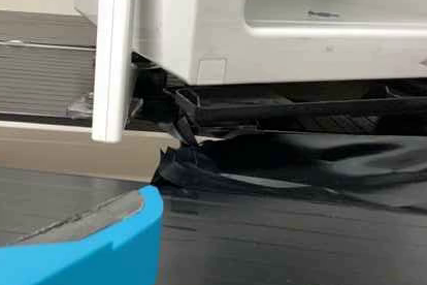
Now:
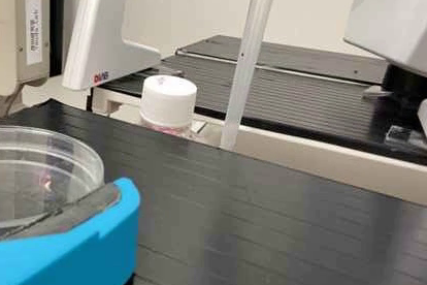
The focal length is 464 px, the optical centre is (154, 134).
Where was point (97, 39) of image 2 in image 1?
out of view
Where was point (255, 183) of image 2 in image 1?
out of view
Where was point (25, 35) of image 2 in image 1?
out of view
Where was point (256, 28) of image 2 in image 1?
out of view
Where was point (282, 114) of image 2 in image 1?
out of view
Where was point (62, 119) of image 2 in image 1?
out of view
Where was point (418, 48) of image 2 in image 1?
hidden
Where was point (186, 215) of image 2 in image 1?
out of view
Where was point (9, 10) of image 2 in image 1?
out of view
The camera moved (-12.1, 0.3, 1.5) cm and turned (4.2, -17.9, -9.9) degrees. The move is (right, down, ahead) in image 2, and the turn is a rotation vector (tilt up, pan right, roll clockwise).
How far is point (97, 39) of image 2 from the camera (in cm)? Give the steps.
In image 1: out of view, so can't triangulate
Depth by eye ~ 38.5 cm
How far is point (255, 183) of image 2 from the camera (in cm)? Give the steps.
In image 1: out of view, so can't triangulate
Depth by eye ~ 25.3 cm
